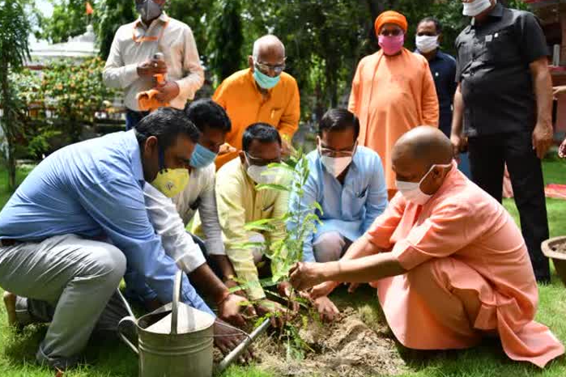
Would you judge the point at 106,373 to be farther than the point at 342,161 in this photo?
No

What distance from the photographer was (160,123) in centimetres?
314

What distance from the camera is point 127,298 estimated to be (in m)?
4.09

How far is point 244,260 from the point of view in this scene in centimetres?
381

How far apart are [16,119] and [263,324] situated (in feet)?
23.4

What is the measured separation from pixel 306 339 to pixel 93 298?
1.22 m

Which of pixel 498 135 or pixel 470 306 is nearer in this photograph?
pixel 470 306

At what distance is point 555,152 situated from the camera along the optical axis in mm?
18681

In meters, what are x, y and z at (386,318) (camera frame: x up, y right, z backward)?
(-0.76, 0.60, -3.46)

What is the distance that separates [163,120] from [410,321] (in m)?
1.71

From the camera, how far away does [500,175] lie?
482 cm

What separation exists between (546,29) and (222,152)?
2256 cm

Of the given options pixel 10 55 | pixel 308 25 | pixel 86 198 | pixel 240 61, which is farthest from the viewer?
pixel 240 61

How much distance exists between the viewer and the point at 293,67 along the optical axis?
66.2 ft

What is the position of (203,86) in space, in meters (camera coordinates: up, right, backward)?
(4.11, -3.21, -23.83)

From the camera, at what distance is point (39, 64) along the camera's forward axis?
17.1 meters

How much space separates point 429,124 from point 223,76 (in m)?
19.3

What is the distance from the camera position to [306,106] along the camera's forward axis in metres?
28.6

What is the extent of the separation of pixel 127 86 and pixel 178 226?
1.94 metres

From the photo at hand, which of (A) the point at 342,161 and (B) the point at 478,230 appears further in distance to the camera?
(A) the point at 342,161

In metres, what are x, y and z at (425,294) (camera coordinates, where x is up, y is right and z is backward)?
(-0.55, 0.74, -3.09)

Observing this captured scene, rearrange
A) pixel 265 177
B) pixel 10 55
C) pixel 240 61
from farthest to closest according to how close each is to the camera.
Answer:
pixel 240 61, pixel 10 55, pixel 265 177

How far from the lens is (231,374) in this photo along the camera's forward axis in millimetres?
2929
